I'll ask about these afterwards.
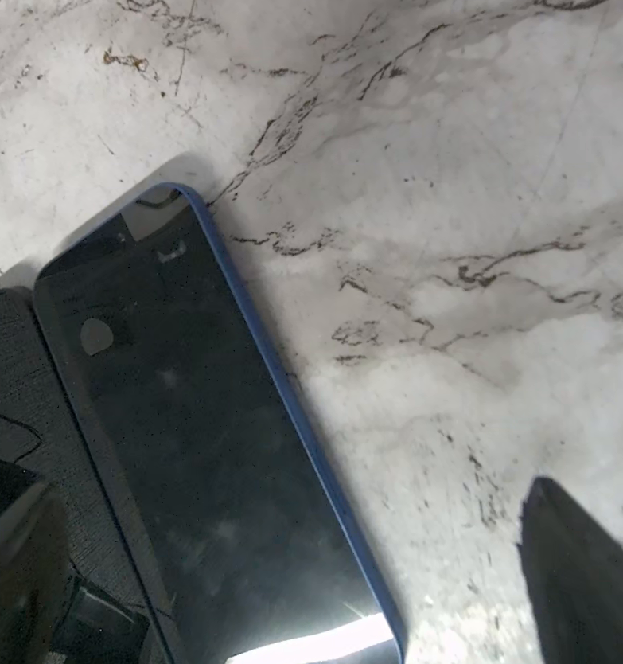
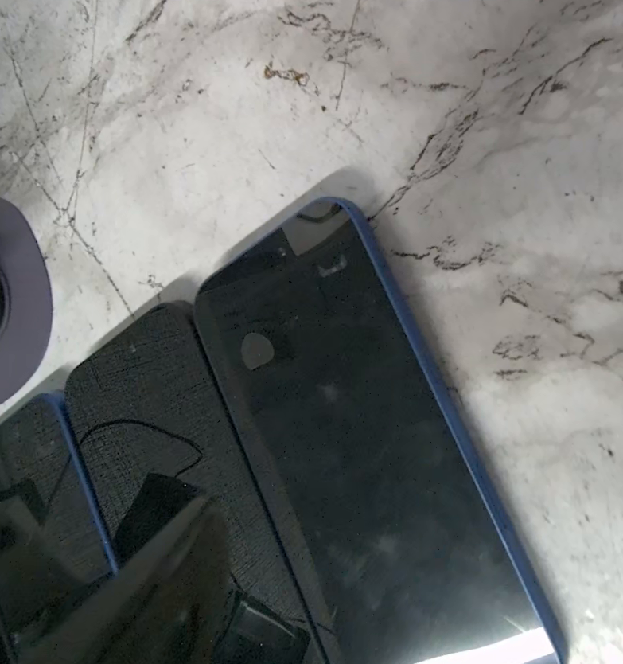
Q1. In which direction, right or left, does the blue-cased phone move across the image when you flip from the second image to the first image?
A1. left

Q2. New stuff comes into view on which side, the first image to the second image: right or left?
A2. left

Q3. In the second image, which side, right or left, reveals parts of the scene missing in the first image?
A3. left

